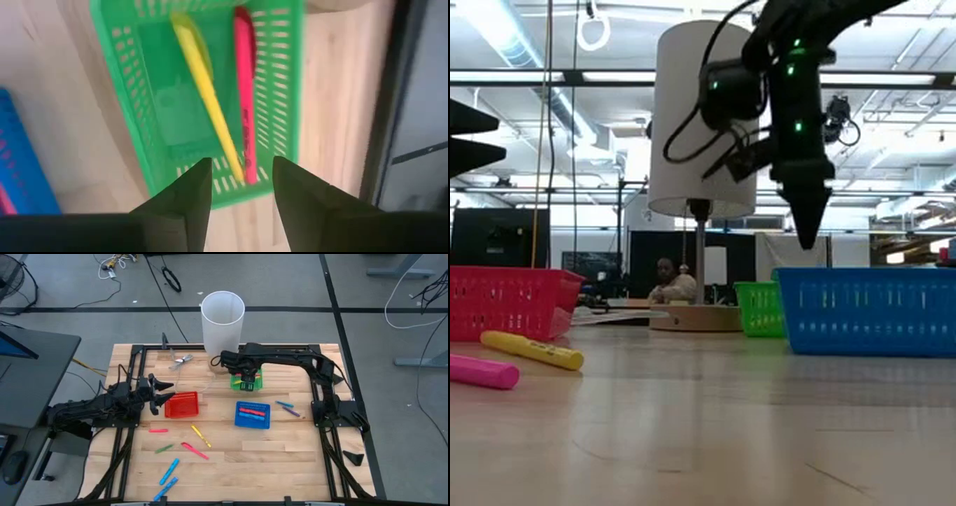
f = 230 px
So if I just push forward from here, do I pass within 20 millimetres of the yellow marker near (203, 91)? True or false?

false

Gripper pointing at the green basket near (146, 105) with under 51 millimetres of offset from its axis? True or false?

false

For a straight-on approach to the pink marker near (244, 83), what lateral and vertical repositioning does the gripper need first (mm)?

right by 7 millimetres, then up by 26 millimetres

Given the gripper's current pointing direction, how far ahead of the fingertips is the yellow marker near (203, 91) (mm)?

75 millimetres

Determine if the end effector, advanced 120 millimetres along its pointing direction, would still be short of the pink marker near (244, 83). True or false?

false

